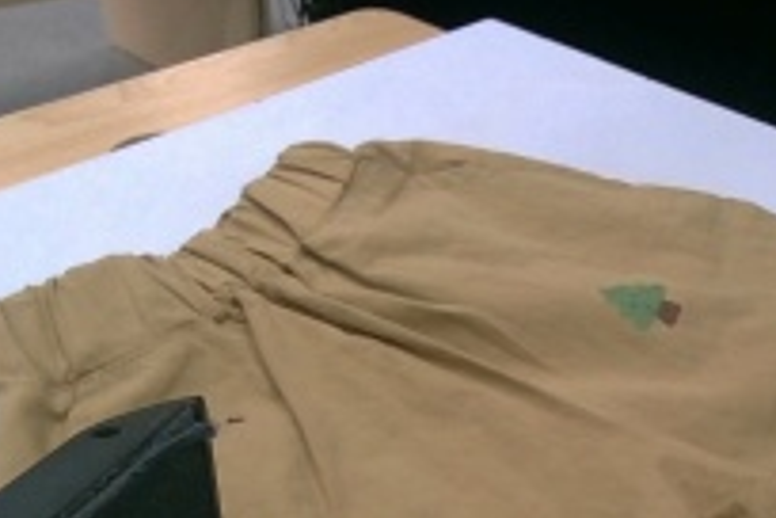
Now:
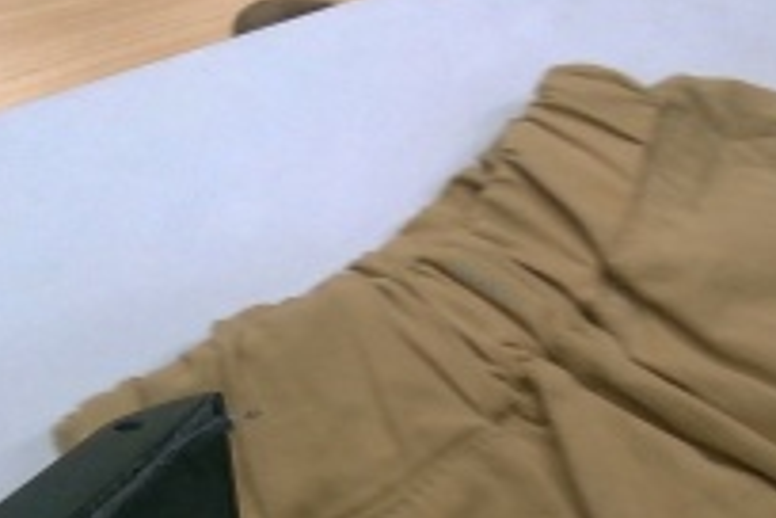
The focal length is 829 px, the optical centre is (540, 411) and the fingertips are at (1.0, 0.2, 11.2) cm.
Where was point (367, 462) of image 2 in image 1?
[127, 334]
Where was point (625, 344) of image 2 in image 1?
[309, 283]
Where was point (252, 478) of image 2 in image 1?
[61, 341]
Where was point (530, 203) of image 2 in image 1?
[258, 218]
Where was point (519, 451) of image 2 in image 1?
[224, 332]
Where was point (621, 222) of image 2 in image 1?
[317, 223]
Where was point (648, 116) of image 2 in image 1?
[347, 165]
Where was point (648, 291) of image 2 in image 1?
[325, 255]
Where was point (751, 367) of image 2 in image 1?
[386, 288]
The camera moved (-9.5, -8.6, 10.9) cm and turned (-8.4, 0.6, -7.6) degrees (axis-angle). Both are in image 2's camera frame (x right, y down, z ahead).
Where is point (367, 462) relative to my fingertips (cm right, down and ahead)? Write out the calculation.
In image 1: (127, 334)
Lens distortion: small
With the camera's turn undone = (127, 334) rotated by (8.4, -0.6, 7.6) degrees = (126, 151)
Disparity in y = 151 − 462 = -311 px
Pixels from centre = 151 − 411 = -260 px
Depth = (focal length × move down − pixels from centre × move ahead) ÷ disparity = (829 × (-8.6) − (-260) × 10.9) ÷ (-311) = (-7129.4 − (-2834)) ÷ (-311) = -4295.4 ÷ (-311) = 13.8 cm
Right of the camera = (x − centre x) × depth ÷ focal length = (367 − 540) × 13.8 ÷ 829 = -2.9 cm
Down from the camera = (y − centre y) × depth ÷ focal length = (462 − 411) × 13.8 ÷ 829 = 0.8 cm
From the fingertips = (right, down, depth) − fingertips = (-2.9, 0.8, 13.8) − (1.0, 0.2, 11.2) = (-3.9, 0.6, 2.6) cm
If I closed now, would that point be between the fingertips? no
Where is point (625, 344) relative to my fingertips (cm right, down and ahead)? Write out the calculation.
In image 1: (309, 283)
Lens distortion: small
With the camera's turn undone = (309, 283) rotated by (8.4, -0.6, 7.6) degrees = (319, 123)
Disparity in x = 319 − 625 = -306 px
Pixels from centre = 319 − 540 = -221 px
Depth = (focal length × move right − pixels from centre × move ahead) ÷ disparity = (829 × (-9.5) − (-221) × 10.9) ÷ (-306) = (-7875.5 − (-2408.9)) ÷ (-306) = -5466.6 ÷ (-306) = 17.9 cm
Right of the camera = (x − centre x) × depth ÷ focal length = (625 − 540) × 17.9 ÷ 829 = 1.8 cm
Down from the camera = (y − centre y) × depth ÷ focal length = (344 − 411) × 17.9 ÷ 829 = -1.4 cm
From the fingertips = (right, down, depth) − fingertips = (1.8, -1.4, 17.9) − (1.0, 0.2, 11.2) = (0.8, -1.6, 6.7) cm
If I closed now, would that point be between the fingertips? no
